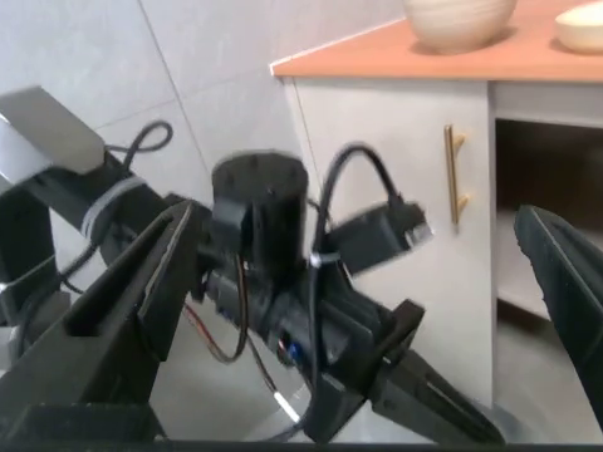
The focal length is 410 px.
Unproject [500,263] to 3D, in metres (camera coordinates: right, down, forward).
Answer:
(0.323, 0.060, 0.646)

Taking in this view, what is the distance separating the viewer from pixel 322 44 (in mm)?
780

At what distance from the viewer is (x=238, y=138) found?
74.8 cm

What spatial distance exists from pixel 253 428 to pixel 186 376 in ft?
0.854

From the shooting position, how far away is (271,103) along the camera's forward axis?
758 millimetres

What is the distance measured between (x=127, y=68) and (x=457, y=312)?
0.662 m

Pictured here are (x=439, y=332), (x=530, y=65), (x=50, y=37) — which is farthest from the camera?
(x=439, y=332)

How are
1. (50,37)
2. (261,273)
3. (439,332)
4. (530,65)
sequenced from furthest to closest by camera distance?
(439,332)
(50,37)
(530,65)
(261,273)

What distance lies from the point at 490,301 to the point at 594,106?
35.5 cm

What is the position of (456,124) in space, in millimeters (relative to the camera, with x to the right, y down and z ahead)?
(192, -125, 496)

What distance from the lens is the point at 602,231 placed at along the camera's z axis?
648mm

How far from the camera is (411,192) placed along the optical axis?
0.637 m

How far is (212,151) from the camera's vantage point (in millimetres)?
730

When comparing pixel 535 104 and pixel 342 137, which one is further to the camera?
pixel 342 137

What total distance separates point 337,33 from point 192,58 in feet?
0.965

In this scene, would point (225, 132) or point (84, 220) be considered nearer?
point (84, 220)

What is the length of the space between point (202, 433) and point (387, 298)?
0.519 metres

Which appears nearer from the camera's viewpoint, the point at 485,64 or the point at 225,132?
the point at 485,64

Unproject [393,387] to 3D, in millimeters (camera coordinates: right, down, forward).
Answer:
(56, 98, 248)

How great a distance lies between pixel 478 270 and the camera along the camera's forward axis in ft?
2.018

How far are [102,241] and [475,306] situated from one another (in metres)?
0.564

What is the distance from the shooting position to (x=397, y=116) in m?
0.563

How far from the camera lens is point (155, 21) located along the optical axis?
0.622 m
